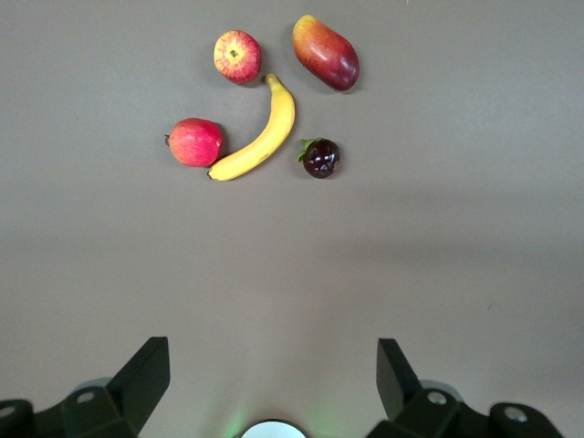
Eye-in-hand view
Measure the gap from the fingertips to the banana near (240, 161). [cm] The fingertips are 43.2 centimetres from the banana near (240, 161).
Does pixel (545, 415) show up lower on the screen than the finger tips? Yes.
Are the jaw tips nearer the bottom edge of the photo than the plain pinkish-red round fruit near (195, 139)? Yes.
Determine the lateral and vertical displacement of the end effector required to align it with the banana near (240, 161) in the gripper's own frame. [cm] The in-plane displacement from the gripper axis to the banana near (240, 161) amounts to 7.6 centimetres left and 12.3 centimetres up.
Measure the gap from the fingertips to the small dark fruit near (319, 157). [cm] The fingertips are 41.1 centimetres from the small dark fruit near (319, 157).
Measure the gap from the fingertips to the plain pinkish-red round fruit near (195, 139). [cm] The fingertips are 42.9 centimetres from the plain pinkish-red round fruit near (195, 139).
